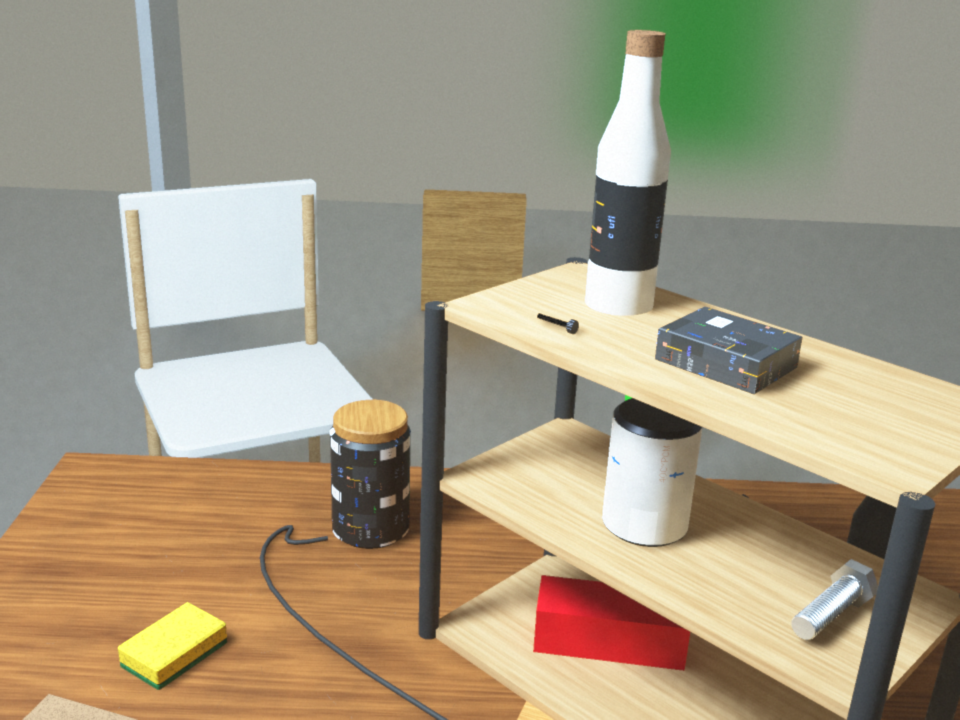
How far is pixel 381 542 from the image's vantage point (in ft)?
3.867

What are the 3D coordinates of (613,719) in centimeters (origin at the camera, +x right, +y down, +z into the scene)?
(11.9, 32.1, 94.0)

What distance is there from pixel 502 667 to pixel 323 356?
150.8 centimetres

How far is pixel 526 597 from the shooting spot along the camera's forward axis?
1.097 m

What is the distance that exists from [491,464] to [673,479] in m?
0.207

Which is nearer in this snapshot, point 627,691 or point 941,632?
point 941,632

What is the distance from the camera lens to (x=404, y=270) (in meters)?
4.365

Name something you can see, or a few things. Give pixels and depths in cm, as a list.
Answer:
- sponge (172, 645): 98.6 cm
- block (604, 626): 99.5 cm

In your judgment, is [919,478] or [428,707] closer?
[919,478]

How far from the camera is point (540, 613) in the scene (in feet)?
3.278

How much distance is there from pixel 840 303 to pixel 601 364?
3670 mm

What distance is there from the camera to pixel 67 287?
13.228 feet

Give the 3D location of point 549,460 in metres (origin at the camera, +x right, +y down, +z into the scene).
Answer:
(0.067, 0.097, 1.017)

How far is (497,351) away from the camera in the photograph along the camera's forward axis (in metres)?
3.639

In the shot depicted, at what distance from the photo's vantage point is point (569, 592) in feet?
3.368

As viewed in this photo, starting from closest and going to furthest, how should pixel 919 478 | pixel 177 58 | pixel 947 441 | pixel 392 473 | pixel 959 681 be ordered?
1. pixel 919 478
2. pixel 947 441
3. pixel 959 681
4. pixel 392 473
5. pixel 177 58

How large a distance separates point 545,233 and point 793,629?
421.4cm

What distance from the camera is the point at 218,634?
101.4 centimetres
